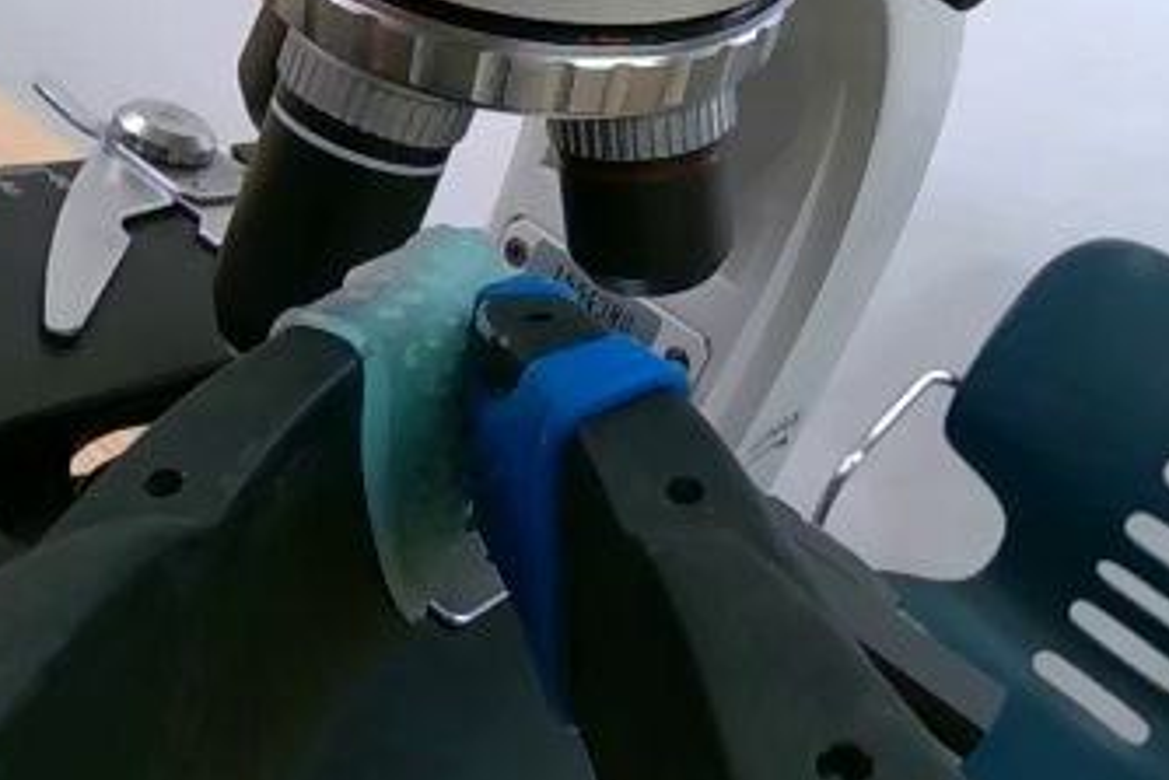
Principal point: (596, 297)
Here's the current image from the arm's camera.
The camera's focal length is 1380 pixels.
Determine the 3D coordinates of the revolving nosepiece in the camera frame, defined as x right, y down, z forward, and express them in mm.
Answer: (-9, -27, 139)
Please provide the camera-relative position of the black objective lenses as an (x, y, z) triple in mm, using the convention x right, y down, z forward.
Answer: (7, -12, 163)
